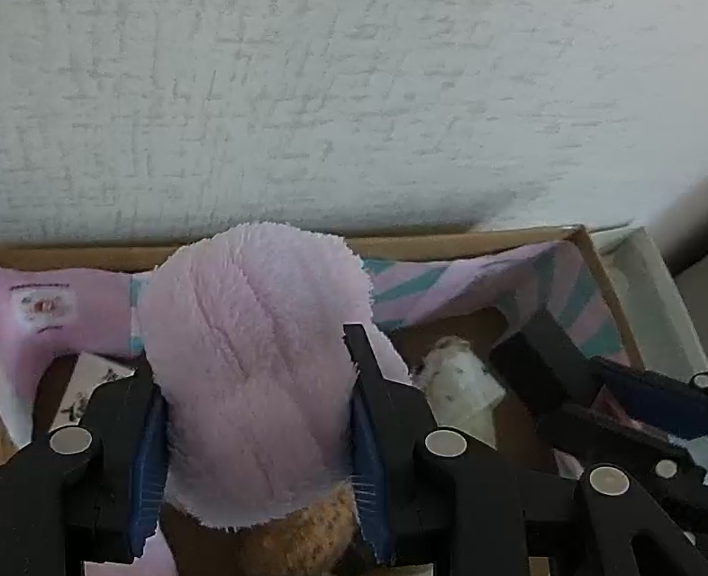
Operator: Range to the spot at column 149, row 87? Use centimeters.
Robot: 15.9 centimeters
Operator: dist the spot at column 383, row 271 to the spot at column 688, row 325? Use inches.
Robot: 12.3 inches
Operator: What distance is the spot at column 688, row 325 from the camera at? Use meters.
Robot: 0.412 meters
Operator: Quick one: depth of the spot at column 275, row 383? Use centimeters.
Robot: 10.5 centimeters
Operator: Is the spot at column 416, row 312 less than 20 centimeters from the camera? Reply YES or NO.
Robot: NO
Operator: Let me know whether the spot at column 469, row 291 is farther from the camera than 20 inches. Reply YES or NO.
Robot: NO
